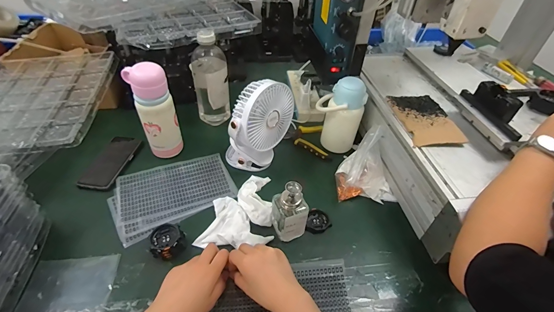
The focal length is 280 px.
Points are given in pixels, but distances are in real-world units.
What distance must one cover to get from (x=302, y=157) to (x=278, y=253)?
0.311 metres

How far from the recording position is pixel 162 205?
57.0cm

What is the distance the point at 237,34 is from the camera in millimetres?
634

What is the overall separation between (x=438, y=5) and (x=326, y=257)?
0.509 m

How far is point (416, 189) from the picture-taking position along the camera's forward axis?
51.2cm

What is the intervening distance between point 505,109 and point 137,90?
0.682 metres

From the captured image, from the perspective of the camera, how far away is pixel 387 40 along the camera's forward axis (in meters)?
0.995

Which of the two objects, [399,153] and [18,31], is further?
[18,31]

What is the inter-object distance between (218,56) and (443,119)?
51.6 cm

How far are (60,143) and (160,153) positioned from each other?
193mm

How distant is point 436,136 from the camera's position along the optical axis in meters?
0.525

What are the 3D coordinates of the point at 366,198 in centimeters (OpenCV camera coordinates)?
(19.6, 9.2, 61.3)

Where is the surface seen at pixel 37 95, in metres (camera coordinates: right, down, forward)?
(-0.526, -0.133, 0.617)

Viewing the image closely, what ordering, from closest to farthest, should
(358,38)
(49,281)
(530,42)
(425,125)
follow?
(49,281) → (425,125) → (358,38) → (530,42)

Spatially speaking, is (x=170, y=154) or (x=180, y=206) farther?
(x=170, y=154)

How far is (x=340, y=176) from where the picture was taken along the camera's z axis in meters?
0.635

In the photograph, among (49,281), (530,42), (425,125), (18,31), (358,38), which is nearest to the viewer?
(49,281)

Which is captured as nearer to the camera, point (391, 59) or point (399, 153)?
point (399, 153)

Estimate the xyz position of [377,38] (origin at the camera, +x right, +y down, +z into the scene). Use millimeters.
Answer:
(391, -459, 1096)

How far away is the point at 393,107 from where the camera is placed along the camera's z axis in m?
0.605

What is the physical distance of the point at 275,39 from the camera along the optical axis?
108.2 centimetres

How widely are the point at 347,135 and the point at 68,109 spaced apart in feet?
2.019

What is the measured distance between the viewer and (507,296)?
0.325 meters
